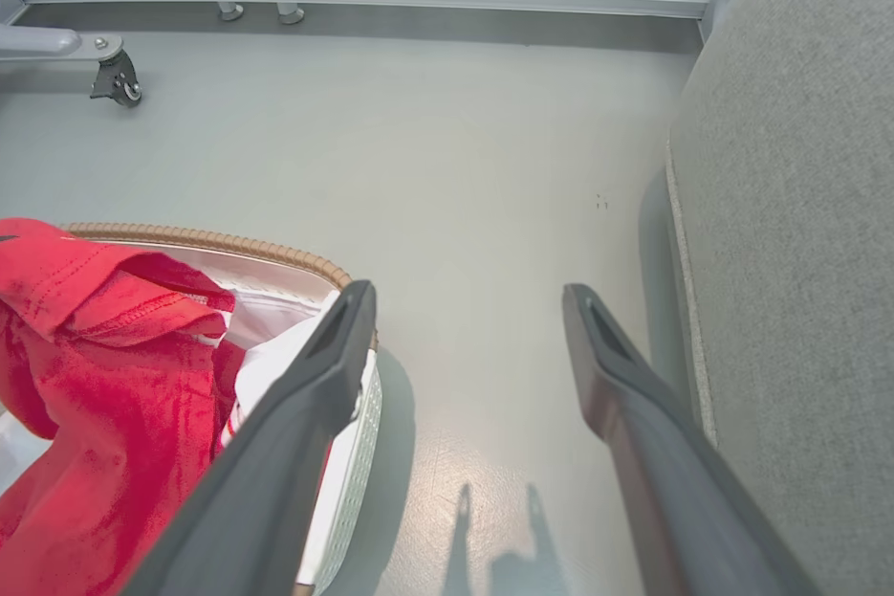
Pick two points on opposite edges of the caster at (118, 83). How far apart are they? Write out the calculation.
Real size ≈ 6.3 cm
Edge pixels: (114, 102), (126, 54)
Size in pixels = sqrt((126 - 114)^2 + (102 - 54)^2) = 49 px
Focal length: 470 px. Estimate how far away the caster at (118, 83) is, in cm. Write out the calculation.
Distance from the camera = focal length * real size / size in pixels = 470 * 6.3 / 49 = 60.4 cm
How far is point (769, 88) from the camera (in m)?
0.241
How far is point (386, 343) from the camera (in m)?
0.432
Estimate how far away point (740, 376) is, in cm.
24.1
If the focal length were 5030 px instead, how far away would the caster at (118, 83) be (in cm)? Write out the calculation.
Distance from the camera = focal length * real size / size in pixels = 5030 * 6.3 / 49 = 646.7 cm
